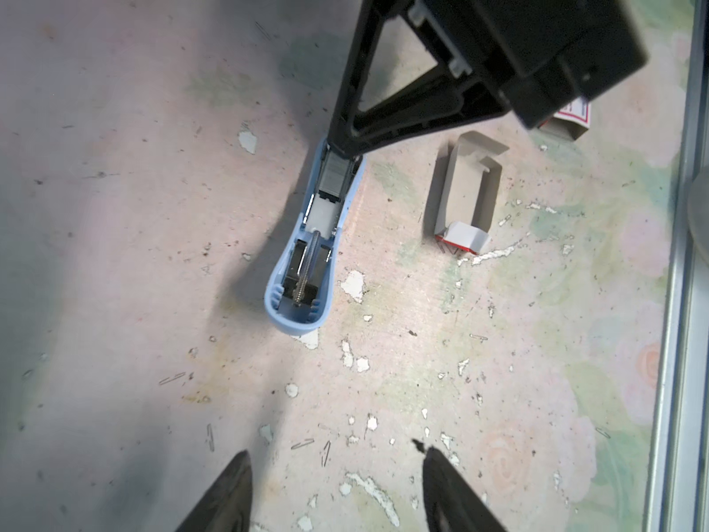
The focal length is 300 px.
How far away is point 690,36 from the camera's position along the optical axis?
27.7cm

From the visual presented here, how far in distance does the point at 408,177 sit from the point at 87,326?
0.612 ft

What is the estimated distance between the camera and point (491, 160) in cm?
19.9

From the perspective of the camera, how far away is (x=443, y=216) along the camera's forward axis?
0.592ft

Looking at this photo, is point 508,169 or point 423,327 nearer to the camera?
point 423,327

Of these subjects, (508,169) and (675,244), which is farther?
(675,244)

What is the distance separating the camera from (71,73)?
149mm

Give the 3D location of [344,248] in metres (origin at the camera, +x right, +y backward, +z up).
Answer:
(-0.007, -0.173, 0.008)

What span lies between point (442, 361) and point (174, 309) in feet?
0.50

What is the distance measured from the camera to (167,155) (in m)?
0.15

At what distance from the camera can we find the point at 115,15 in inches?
6.26

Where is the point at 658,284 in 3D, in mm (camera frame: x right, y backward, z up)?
(221, -232, -13)

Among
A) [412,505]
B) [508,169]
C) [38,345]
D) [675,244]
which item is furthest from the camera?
[675,244]

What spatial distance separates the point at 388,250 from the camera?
18.0 cm

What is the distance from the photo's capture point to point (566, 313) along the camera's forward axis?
0.21m

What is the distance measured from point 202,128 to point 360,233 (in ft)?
0.33

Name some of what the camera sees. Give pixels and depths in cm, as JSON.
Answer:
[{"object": "open stapler", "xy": [313, 239], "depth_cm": 14.6}, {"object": "staples", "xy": [333, 177], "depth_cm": 15.0}]

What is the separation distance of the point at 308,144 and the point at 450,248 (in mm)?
104
